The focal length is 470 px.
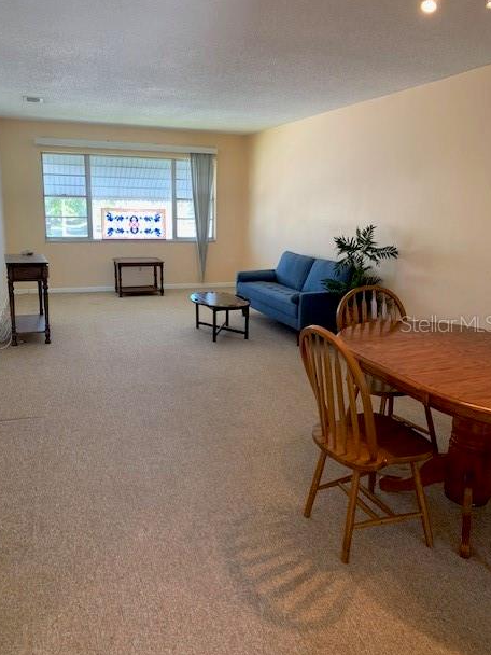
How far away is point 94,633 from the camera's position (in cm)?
153

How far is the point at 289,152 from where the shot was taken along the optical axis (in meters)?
6.59

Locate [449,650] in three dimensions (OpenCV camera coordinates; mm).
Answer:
(650, 1027, 1516)

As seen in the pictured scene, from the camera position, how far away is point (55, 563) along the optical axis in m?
1.83

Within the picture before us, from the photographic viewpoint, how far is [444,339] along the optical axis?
94.2 inches

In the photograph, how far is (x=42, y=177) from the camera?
278 inches

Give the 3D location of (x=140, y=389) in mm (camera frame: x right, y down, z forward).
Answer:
(-807, 475, 3628)

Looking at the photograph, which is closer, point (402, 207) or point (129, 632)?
point (129, 632)

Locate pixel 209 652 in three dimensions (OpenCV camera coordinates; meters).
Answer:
(-0.11, 1.01, 1.48)

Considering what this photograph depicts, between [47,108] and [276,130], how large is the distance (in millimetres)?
3106

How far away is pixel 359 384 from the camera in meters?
1.69

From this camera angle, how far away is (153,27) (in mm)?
2898

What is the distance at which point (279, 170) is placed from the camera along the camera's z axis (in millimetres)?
6899

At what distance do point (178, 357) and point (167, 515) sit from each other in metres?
2.37

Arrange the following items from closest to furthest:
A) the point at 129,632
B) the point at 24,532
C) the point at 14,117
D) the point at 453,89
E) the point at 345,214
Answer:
the point at 129,632 → the point at 24,532 → the point at 453,89 → the point at 345,214 → the point at 14,117

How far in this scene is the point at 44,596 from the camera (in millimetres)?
1676

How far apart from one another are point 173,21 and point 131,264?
15.2 feet

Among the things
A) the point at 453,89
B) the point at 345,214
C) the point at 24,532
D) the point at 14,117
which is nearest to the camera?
the point at 24,532

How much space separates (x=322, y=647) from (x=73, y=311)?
541 cm

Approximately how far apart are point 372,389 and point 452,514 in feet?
2.30

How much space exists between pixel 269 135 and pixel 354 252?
317cm

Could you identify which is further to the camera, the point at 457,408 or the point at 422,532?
the point at 422,532

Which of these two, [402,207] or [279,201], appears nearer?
[402,207]
